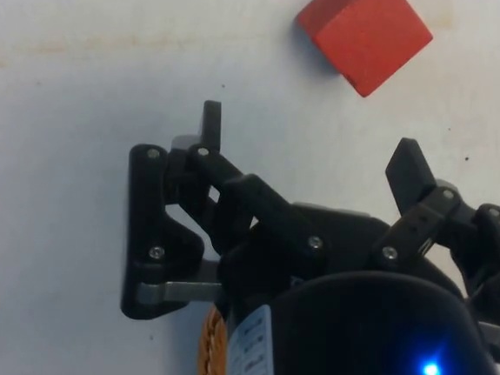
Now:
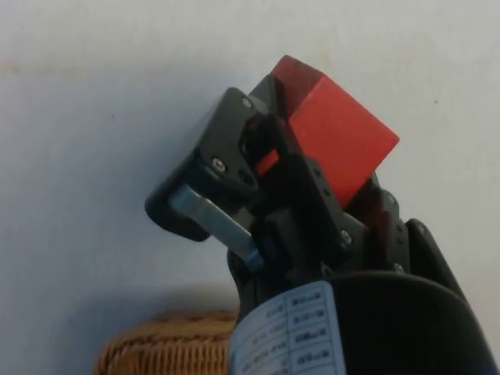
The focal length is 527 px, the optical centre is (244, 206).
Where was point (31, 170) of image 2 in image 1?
[146, 139]
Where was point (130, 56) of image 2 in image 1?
[241, 27]
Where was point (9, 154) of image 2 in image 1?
[126, 125]
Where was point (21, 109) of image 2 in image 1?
[137, 82]
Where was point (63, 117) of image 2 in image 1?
[176, 90]
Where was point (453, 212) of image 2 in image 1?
out of view
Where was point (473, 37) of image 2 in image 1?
out of view
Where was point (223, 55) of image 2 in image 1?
hidden
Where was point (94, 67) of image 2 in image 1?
[206, 39]
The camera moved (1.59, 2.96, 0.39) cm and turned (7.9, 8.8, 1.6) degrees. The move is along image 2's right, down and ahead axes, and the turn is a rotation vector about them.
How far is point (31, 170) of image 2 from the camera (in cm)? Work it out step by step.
In image 1: (146, 139)
Lens distortion: small
Without the rotation = (146, 139) rotated by (-7.9, -8.8, -1.6) degrees = (59, 215)
Parallax in y = 215 - 170 = 45 px
Pixels from centre = 215 - 206 = 9 px
Depth = (focal length · move down - pixels from centre · move ahead) / parallax = (527 · 2.96 - 9 · 0.39) / 45 = (1559.92 - 3.51) / 45 = 1556.41 / 45 = 34.6 cm
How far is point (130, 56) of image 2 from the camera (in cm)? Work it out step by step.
In image 1: (241, 27)
Lens distortion: small
Without the rotation = (241, 27) rotated by (-7.9, -8.8, -1.6) degrees = (157, 104)
Parallax in y = 104 - 56 = 48 px
Pixels from centre = 104 - 206 = -102 px
Depth = (focal length · move down - pixels from centre · move ahead) / parallax = (527 · 2.96 - (-102) · 0.39) / 48 = (1559.92 - (-39.78)) / 48 = 1599.7 / 48 = 33.3 cm
